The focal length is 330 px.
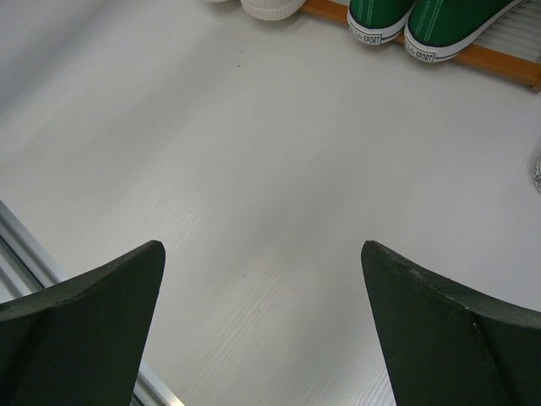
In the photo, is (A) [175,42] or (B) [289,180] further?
(A) [175,42]

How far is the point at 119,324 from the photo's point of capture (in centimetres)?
10.4

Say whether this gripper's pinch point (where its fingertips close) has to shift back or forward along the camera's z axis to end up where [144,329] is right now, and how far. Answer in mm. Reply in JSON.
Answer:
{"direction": "back", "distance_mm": 23}

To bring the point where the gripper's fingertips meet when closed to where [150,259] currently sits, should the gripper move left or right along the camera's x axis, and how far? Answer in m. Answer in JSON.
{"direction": "left", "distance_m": 0.044}

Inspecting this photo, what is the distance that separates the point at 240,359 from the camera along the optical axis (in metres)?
0.317

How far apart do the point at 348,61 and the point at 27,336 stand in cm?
42.1

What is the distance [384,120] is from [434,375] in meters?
0.329

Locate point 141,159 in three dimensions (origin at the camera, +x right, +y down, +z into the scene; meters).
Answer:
(-0.161, -0.058, 0.412)

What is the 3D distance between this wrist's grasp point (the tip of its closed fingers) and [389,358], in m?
0.066

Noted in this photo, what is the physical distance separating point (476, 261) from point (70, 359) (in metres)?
0.333

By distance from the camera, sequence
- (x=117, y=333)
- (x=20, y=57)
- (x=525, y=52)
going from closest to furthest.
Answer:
(x=117, y=333), (x=525, y=52), (x=20, y=57)

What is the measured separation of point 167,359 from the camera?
0.329m

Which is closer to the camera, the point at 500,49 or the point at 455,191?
the point at 455,191

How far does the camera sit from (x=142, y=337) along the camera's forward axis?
12.3 cm

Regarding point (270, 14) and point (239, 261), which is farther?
point (270, 14)

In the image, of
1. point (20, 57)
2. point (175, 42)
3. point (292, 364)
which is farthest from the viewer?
point (20, 57)

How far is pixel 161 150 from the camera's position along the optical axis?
41.2 cm

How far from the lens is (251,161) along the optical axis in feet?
1.260

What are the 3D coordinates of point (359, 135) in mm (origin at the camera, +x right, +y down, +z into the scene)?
(100, -78, 370)

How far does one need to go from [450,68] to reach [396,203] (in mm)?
177

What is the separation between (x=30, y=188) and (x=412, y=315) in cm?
49.0

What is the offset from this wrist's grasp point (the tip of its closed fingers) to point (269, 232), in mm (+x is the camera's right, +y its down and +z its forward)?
(2, 8, 204)

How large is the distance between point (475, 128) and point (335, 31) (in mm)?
209

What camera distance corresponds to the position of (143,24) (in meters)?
0.491

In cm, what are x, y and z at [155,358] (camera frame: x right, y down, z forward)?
(-11.6, 15.4, 33.1)

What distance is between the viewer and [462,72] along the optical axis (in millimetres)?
372

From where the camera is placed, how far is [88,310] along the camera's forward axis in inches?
3.39
